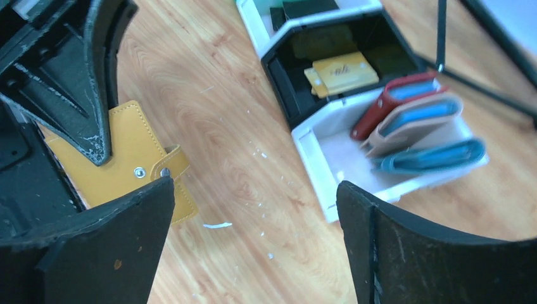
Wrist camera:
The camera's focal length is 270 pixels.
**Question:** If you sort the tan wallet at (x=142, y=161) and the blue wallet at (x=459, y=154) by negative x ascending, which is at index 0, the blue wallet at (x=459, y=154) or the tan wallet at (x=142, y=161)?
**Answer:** the blue wallet

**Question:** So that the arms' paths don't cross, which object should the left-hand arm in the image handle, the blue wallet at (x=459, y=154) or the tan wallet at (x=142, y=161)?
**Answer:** the tan wallet

